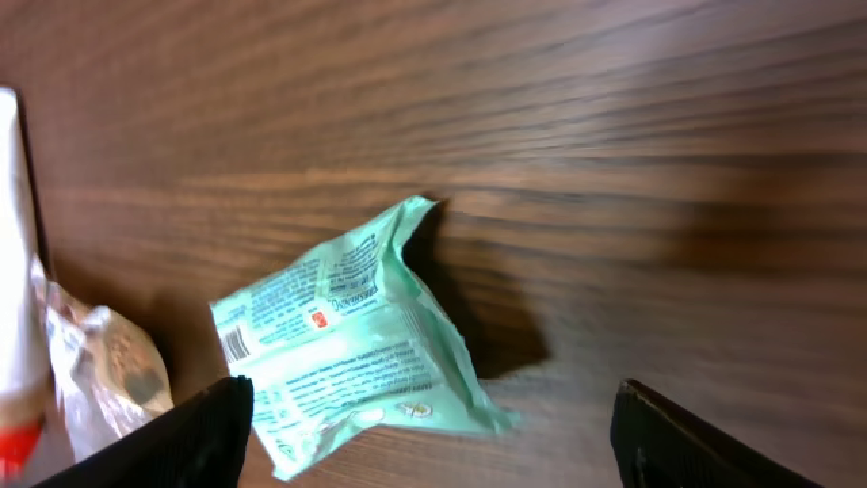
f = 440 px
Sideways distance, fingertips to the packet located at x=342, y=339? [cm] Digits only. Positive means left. 2.8
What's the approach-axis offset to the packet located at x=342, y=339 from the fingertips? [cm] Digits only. 4.4
